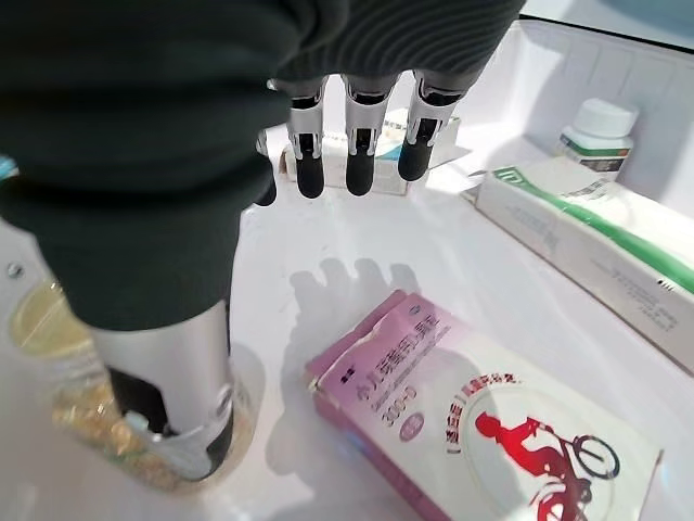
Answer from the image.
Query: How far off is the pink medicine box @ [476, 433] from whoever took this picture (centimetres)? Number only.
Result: 13.2
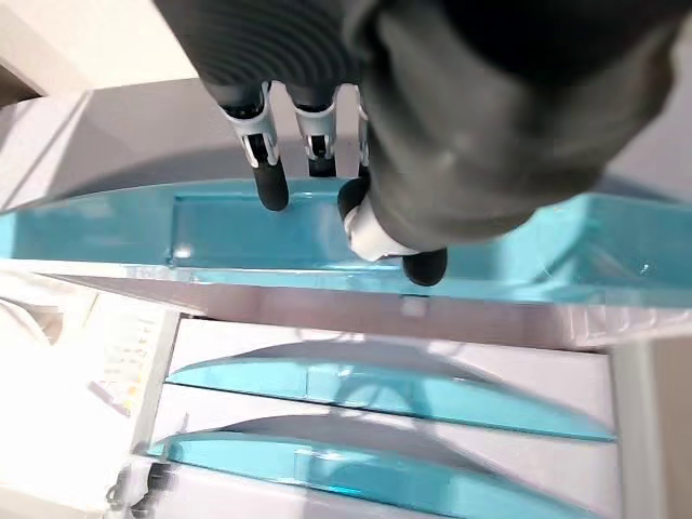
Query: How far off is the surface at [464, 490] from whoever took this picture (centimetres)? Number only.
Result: 26.4
